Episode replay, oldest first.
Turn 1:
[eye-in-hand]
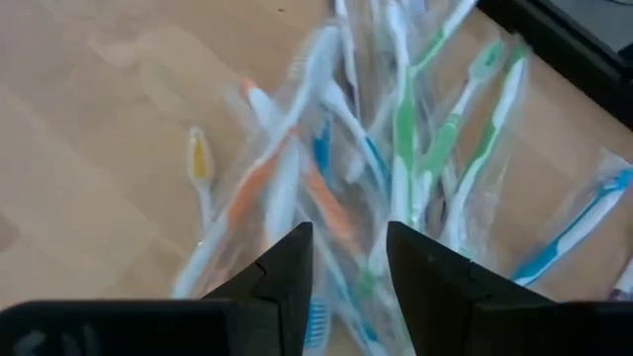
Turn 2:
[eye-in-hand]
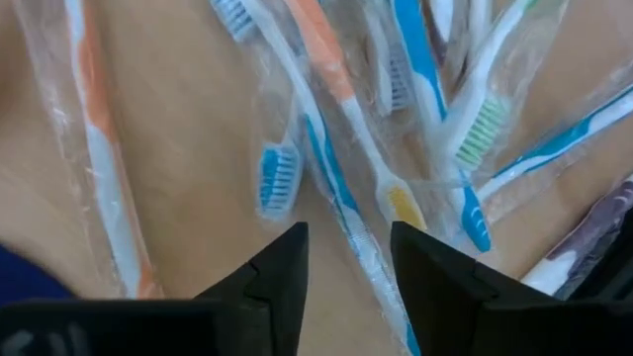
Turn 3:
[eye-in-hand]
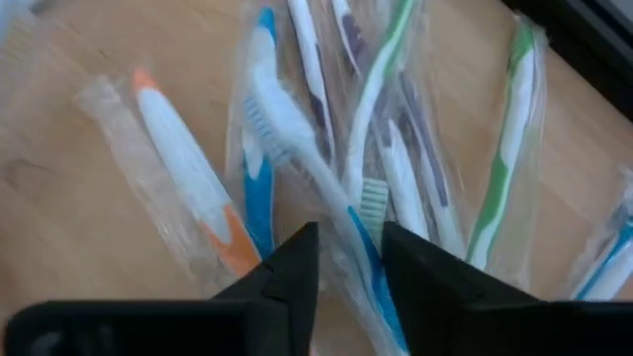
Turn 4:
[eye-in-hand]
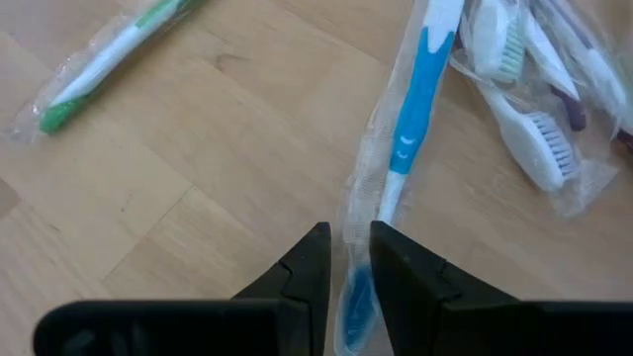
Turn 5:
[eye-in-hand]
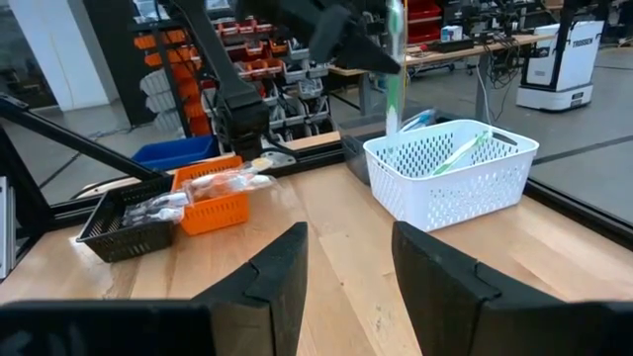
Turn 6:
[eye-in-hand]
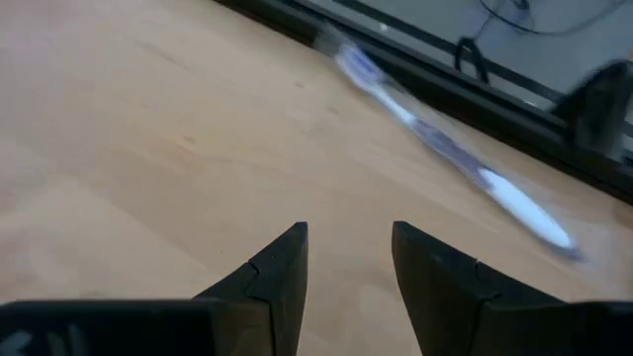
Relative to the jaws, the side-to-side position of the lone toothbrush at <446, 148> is 2.7 inches to the right.
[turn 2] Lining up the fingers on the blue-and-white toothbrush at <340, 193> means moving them 0.1 inches to the left and 0.3 inches up.
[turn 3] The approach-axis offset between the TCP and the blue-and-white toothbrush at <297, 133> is 0.7 inches.
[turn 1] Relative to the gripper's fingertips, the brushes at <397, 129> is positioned 1.3 inches to the right, 0.8 inches up and 3.2 inches forward.
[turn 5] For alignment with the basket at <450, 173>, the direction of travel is right.
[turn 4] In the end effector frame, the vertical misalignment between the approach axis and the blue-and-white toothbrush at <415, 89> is 1.8 inches up.
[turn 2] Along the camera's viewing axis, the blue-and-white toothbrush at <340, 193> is 4.8 inches out.
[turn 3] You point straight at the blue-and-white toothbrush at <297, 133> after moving 0.7 inches to the left and 1.2 inches up.
